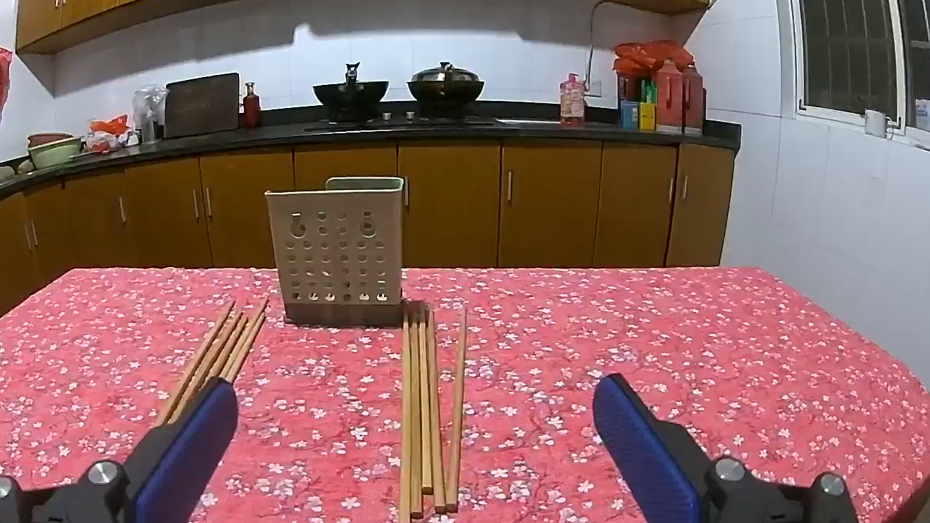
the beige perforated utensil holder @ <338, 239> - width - 129 mm
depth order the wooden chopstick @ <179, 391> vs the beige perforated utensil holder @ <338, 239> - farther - the beige perforated utensil holder
